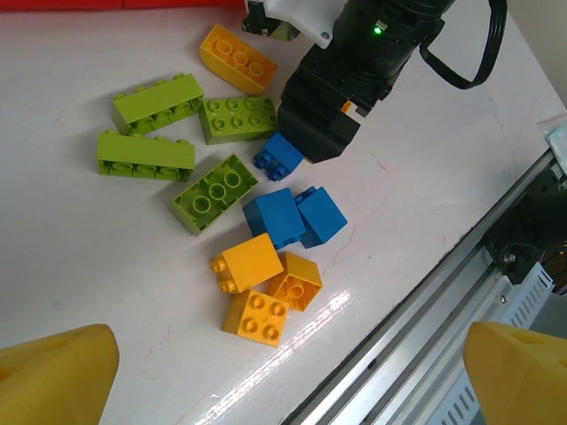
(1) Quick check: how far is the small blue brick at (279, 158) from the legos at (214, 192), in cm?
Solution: 5.9 centimeters
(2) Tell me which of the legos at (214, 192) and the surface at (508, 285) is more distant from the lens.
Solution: The surface at (508, 285)
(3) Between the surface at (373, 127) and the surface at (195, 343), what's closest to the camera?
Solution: The surface at (195, 343)
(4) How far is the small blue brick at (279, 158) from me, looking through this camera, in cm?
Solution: 28.2 centimeters
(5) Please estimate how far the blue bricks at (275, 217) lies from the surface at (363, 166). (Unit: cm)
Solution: 13.8 centimeters
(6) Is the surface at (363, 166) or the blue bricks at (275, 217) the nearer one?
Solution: The blue bricks at (275, 217)
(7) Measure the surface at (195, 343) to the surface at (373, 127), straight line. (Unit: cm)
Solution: 27.8 centimeters
